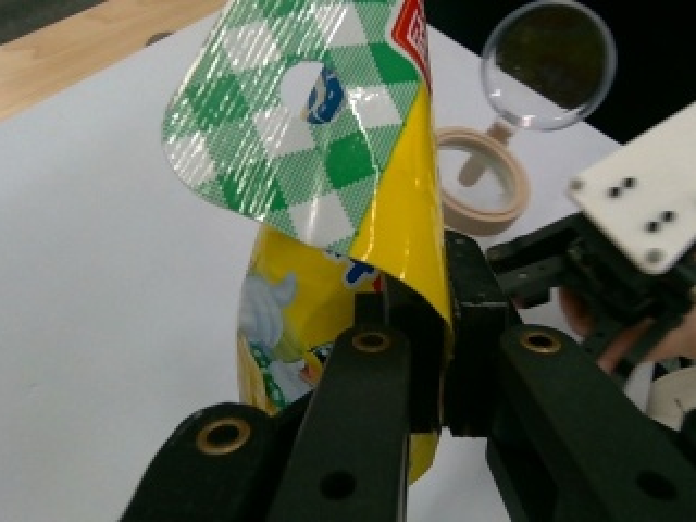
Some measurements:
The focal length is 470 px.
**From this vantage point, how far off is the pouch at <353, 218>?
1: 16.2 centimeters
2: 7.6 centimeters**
2

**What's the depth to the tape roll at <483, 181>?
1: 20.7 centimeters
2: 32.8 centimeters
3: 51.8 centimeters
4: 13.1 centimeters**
2

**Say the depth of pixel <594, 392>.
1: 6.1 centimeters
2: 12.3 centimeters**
1

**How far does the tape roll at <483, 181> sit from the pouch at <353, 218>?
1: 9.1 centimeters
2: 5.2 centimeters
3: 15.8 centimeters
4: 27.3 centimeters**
4

